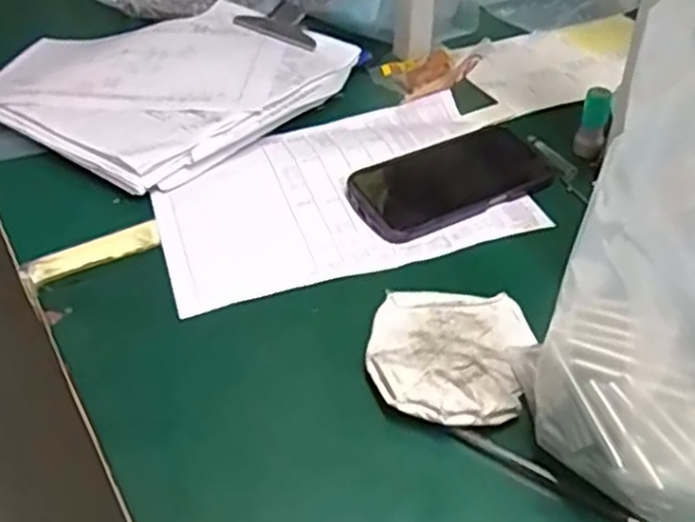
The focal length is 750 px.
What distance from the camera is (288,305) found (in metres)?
0.516

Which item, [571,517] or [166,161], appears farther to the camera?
[166,161]

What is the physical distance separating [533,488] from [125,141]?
1.432 ft

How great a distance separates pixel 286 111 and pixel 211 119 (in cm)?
7.3

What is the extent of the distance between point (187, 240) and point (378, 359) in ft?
0.800

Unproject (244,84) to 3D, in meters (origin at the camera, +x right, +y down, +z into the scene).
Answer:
(-0.101, -0.172, 0.729)

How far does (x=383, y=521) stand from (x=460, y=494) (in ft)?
0.149

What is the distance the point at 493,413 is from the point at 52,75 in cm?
57.3

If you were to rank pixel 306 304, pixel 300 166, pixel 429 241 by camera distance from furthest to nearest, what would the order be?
pixel 300 166
pixel 429 241
pixel 306 304

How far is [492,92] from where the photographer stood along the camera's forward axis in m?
0.766

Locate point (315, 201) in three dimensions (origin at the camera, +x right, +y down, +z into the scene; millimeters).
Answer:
(-26, -48, 609)

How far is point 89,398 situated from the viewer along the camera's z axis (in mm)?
464

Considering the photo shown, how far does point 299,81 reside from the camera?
74.1 centimetres

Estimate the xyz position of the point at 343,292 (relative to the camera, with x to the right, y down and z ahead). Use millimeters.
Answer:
(-3, 22, 526)

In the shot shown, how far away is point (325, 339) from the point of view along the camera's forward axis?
1.593 ft

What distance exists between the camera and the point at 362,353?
1.559 feet

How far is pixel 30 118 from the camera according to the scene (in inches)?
27.19

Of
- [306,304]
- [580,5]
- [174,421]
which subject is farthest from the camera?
[580,5]

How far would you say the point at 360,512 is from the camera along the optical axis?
398mm

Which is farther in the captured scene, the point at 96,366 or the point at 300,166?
the point at 300,166

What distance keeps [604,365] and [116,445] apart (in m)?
0.277

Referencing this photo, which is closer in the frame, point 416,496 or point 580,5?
point 416,496

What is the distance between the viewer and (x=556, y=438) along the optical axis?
399mm
